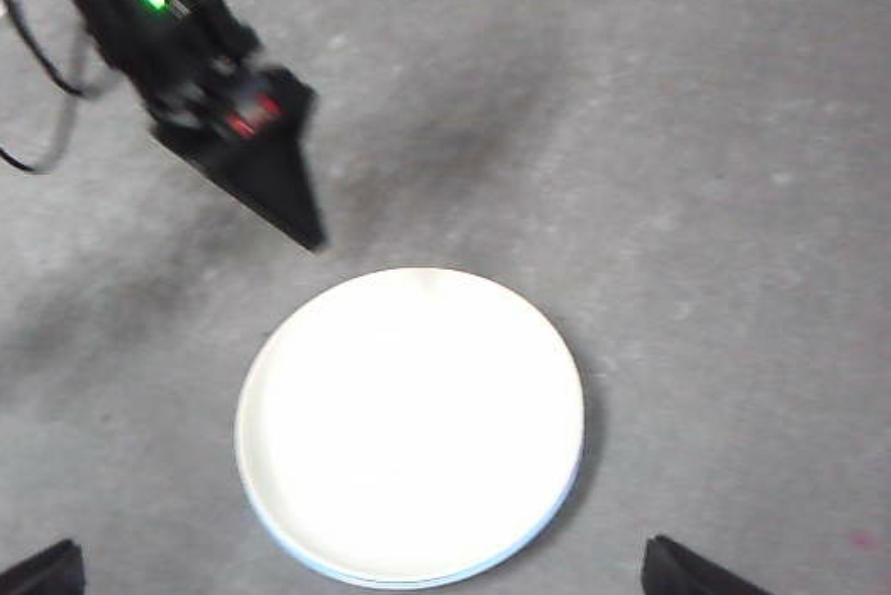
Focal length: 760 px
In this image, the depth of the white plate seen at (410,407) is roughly 18.8 in.
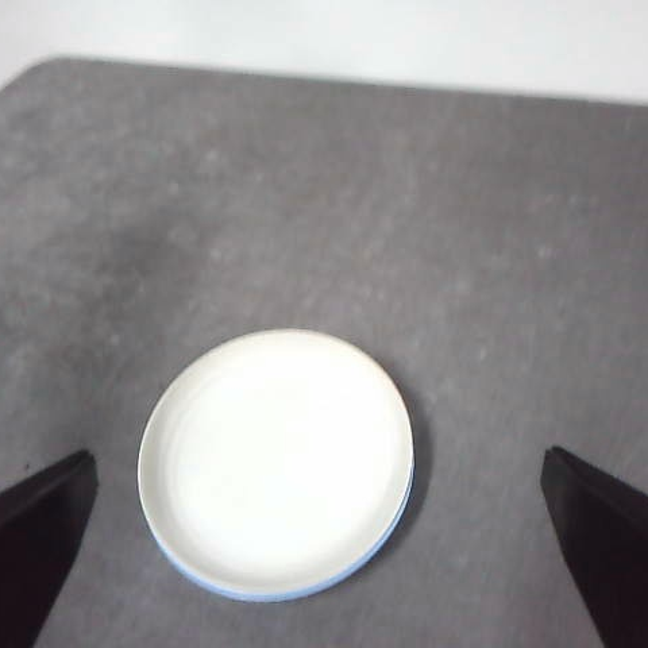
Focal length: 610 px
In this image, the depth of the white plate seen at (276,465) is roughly 18.3 in.
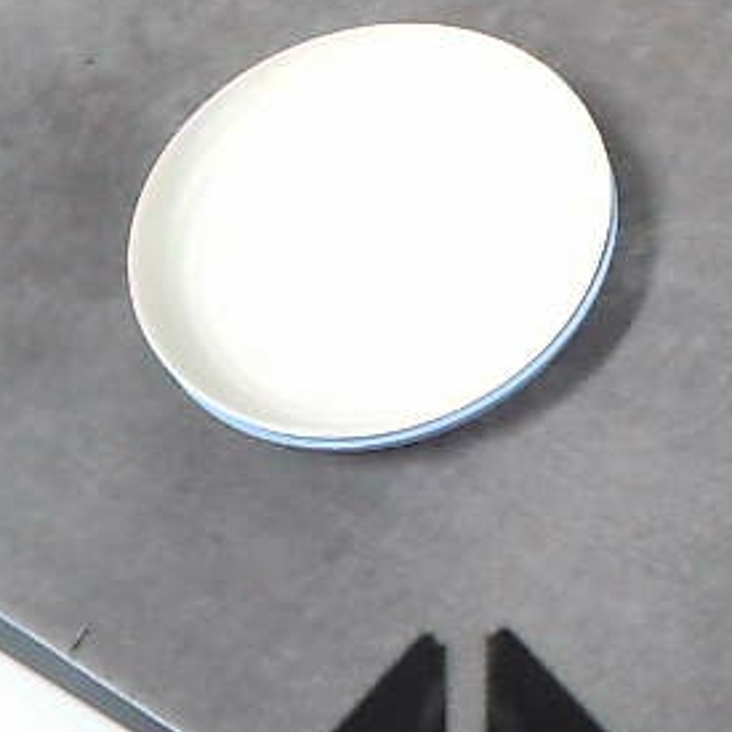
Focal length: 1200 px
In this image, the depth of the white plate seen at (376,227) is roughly 20.2 in.
